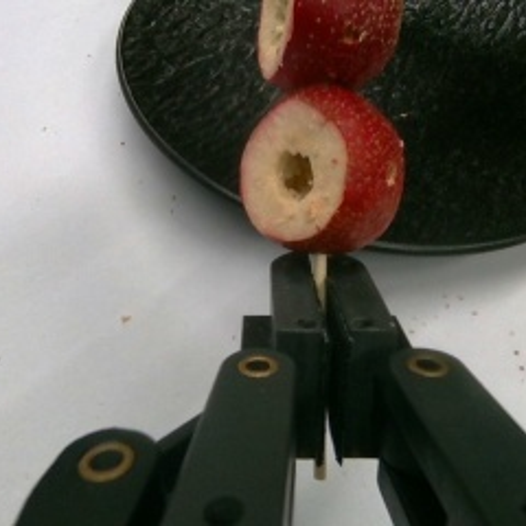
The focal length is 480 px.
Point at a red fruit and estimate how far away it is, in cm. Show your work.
Pixel: (323, 163)
Edge pixels: (323, 86), (323, 250)
Apparent size = 250 - 86 = 164 px
True size ≈ 2.9 cm
Distance = focal length × true size / apparent size = 480 × 2.9 / 164 = 8.5 cm
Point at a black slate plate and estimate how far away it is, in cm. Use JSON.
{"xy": [494, 90], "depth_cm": 20.9}
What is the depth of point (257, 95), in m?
0.193
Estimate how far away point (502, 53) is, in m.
0.222
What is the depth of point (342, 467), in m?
0.124
